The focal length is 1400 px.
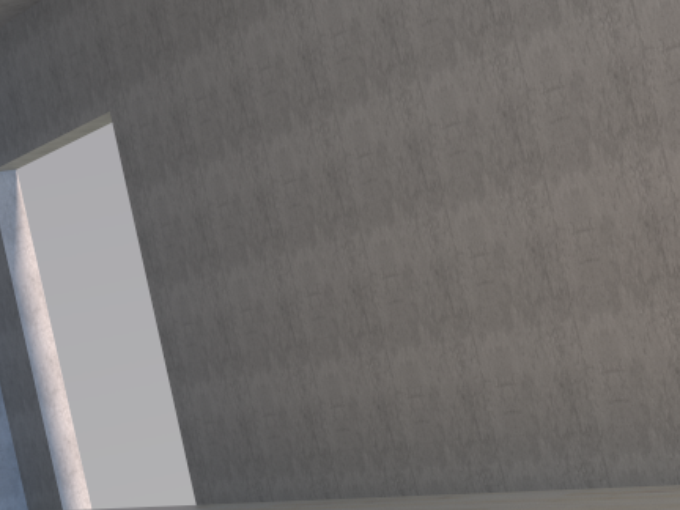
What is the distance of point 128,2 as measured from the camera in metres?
6.85

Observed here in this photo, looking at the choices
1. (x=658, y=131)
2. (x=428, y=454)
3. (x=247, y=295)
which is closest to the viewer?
(x=658, y=131)

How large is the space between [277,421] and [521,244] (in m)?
1.75

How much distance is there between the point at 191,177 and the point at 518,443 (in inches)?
86.8

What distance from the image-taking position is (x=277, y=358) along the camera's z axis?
636 centimetres

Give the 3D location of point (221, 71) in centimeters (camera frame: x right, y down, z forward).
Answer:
(-54, -82, 638)

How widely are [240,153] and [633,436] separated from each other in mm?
2321

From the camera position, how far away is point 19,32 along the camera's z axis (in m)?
7.67

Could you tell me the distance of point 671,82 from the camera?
15.2 ft

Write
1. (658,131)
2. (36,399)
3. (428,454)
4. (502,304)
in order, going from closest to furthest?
(658,131) < (502,304) < (428,454) < (36,399)

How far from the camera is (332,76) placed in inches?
229

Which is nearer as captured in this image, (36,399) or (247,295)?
(247,295)

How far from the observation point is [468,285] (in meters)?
5.42

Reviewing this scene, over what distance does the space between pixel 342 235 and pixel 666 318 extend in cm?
160

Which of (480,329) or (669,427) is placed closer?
(669,427)

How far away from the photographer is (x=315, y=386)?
20.3ft

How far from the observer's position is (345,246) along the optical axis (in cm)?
591

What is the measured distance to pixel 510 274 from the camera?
5251 mm

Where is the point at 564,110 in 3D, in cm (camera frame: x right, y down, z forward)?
(77, -49, 498)

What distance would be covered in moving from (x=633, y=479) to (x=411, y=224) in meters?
1.34

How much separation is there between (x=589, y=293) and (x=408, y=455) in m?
1.21

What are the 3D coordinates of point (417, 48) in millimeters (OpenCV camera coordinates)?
(289, -781, 5453)

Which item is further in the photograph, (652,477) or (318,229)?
(318,229)
